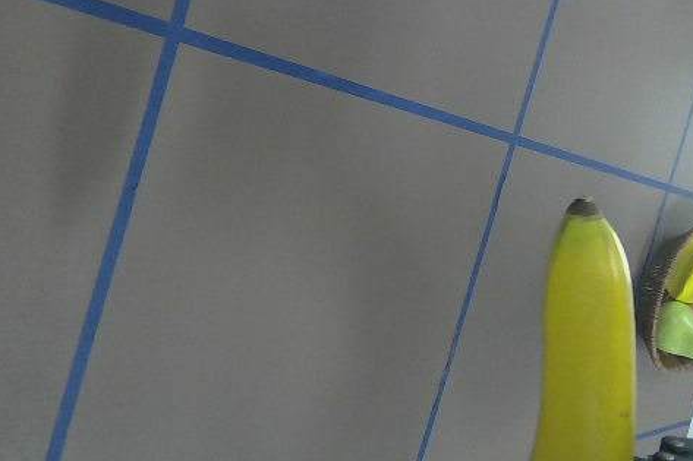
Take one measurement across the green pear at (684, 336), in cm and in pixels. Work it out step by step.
True span ≈ 7.6 cm
Endpoints: (681, 356), (690, 307)
Span in the image = sqrt((690 - 681)^2 + (356 - 307)^2) = 50 px
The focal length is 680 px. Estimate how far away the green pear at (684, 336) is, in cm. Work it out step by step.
Depth = focal length * true span / span in the image = 680 * 7.6 / 50 = 103.4 cm
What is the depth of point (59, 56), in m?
0.387
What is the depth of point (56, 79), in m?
0.389
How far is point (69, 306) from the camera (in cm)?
42.3
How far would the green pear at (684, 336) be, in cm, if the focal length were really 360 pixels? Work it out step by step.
Depth = focal length * true span / span in the image = 360 * 7.6 / 50 = 54.7 cm
